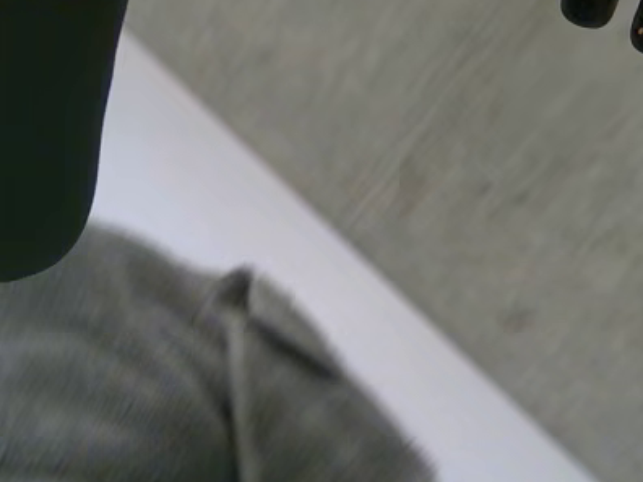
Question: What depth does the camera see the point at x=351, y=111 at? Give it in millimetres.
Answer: Looks like 715 mm.

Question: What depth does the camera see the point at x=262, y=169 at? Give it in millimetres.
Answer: Looks like 754 mm.

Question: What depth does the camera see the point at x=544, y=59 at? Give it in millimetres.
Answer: Looks like 603 mm.

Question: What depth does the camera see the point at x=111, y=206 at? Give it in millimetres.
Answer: Looks like 536 mm.

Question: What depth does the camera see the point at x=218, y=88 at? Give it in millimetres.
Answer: Looks like 802 mm.

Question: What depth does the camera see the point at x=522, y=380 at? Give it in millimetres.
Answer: Looks like 649 mm.

